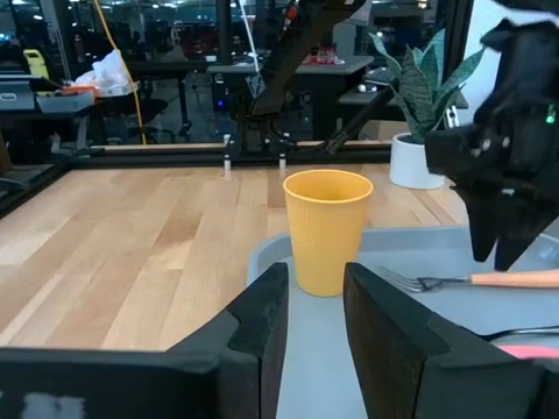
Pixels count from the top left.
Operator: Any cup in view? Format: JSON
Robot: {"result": true}
